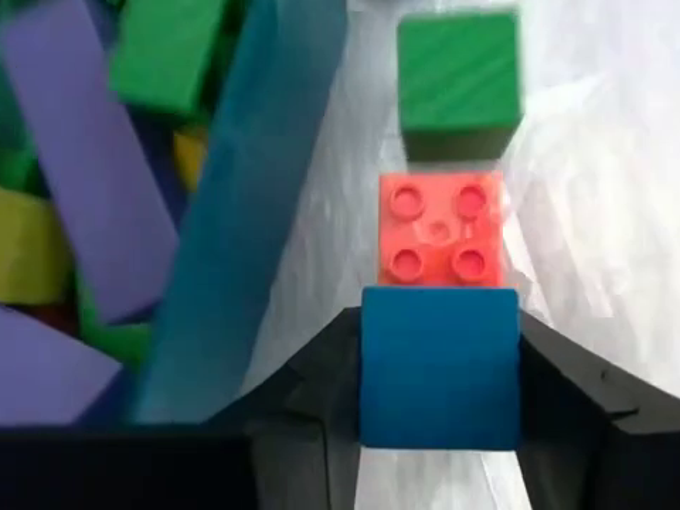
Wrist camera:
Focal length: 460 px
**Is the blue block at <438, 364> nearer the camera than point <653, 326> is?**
Yes.

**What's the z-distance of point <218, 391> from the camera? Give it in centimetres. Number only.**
12.2

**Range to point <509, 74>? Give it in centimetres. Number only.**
11.1

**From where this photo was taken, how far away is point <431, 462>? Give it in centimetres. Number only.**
13.6

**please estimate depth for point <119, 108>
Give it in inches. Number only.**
4.5

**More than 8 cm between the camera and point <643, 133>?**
Yes.

